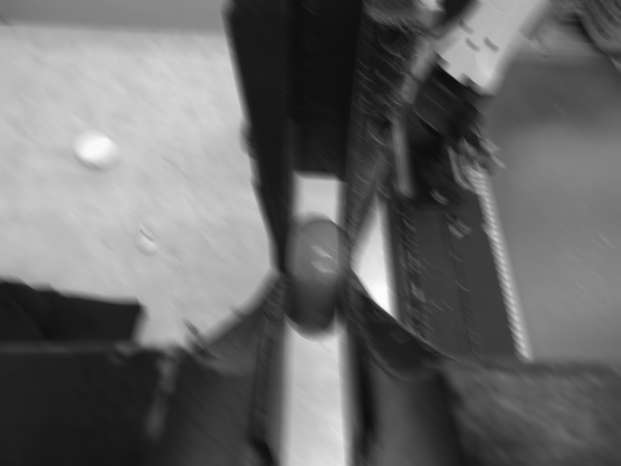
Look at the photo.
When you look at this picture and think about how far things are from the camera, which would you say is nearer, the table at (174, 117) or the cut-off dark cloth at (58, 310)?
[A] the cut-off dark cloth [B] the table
[A] the cut-off dark cloth
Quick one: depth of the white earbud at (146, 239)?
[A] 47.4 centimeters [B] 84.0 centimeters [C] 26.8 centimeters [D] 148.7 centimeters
[A] 47.4 centimeters
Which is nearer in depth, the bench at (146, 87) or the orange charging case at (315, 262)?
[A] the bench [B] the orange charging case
[B] the orange charging case
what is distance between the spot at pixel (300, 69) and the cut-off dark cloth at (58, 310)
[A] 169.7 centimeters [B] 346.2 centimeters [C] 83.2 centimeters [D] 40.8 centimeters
[D] 40.8 centimeters
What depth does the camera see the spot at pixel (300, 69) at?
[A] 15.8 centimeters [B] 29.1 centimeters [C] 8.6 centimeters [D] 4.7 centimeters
[A] 15.8 centimeters
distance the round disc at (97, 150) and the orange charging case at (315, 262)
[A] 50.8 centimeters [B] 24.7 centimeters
[A] 50.8 centimeters
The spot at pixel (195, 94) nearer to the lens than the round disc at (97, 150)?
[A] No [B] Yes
[A] No
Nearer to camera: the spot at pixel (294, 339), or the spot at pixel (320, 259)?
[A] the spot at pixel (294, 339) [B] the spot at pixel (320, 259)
[B] the spot at pixel (320, 259)
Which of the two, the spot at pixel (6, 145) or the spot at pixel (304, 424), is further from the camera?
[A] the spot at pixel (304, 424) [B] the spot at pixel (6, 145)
[B] the spot at pixel (6, 145)
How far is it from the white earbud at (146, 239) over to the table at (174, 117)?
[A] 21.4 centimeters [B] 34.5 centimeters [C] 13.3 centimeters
[A] 21.4 centimeters
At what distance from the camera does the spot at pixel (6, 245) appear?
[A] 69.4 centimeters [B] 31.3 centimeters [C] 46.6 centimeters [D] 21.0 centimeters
[C] 46.6 centimeters
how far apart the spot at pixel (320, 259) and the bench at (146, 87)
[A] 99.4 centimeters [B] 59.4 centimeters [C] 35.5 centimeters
[B] 59.4 centimeters
